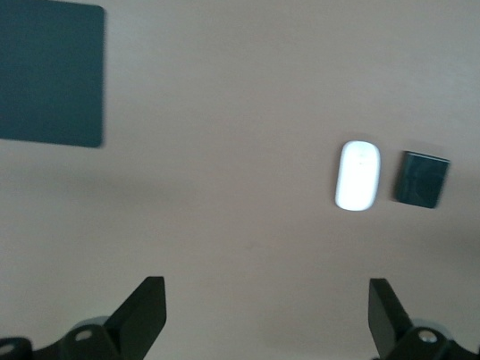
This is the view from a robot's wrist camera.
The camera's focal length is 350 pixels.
Do you know how wide the mouse seen at (x=357, y=176) is? Report lengths in m. Roughly is fine. Digits only.
=> 0.07
The length of the mouse seen at (x=357, y=176) is what? Report lengths in m. Roughly is fine. Digits only.
=> 0.11
What's the distance to the mouse seen at (x=357, y=176) from the camera position? Report lengths in m. Roughly is fine. Digits only.
=> 0.54
Tell me how far into the scene the phone seen at (x=422, y=179) sits, measured from the camera. Report lengths in m. Roughly is fine. Digits only.
=> 0.56
